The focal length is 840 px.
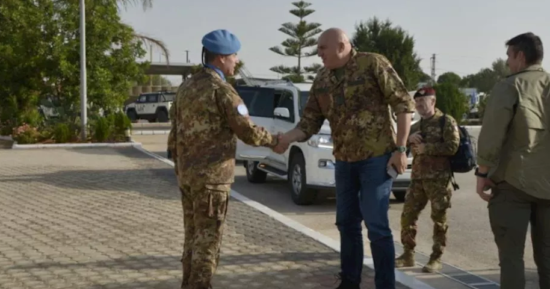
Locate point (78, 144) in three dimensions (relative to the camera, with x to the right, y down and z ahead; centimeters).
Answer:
(-596, -1, 2553)

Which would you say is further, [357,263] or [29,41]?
[29,41]

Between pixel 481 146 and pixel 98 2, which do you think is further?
pixel 98 2

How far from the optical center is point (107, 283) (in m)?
6.76

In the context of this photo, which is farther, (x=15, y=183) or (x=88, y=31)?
(x=88, y=31)

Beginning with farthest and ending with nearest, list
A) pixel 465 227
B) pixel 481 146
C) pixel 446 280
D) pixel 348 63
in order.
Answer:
pixel 465 227 > pixel 446 280 > pixel 348 63 > pixel 481 146

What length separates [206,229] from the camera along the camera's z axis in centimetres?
542

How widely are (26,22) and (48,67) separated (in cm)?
168

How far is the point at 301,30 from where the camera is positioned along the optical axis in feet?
176

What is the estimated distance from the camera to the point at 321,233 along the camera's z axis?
31.8 feet

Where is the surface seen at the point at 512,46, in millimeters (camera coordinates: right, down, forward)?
(1427, -588, 5008)

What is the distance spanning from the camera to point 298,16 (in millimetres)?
53968

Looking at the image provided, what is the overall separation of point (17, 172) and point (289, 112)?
20.4 feet

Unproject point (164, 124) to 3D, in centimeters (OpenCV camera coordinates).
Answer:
(-631, -112, 4807)

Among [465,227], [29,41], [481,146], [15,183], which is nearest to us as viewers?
[481,146]

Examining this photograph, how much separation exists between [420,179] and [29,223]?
5.07m

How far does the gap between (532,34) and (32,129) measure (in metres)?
23.0

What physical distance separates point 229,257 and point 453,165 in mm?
2220

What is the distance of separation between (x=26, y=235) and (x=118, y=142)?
17.4 meters

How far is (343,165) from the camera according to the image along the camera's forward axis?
231 inches

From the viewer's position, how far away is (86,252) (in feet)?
26.8

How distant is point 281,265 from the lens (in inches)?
294

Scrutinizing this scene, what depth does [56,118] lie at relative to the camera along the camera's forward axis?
28.4m
